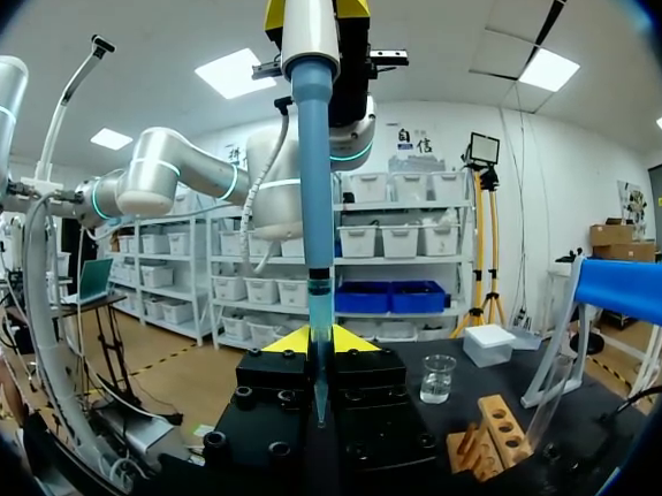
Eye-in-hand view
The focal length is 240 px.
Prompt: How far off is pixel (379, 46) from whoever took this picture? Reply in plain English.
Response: Approximately 1.44m.

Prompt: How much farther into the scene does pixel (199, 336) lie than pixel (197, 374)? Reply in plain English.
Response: Pixel (199, 336) is farther by 0.58m.

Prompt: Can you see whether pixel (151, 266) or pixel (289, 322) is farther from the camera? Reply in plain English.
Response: Probably pixel (151, 266).

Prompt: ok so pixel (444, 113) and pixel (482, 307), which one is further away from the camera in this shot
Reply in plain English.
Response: Pixel (444, 113) is the more distant one.

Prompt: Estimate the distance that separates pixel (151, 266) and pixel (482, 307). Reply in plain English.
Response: I get 3.75m.

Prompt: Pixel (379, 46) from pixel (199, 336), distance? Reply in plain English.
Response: Around 3.21m.

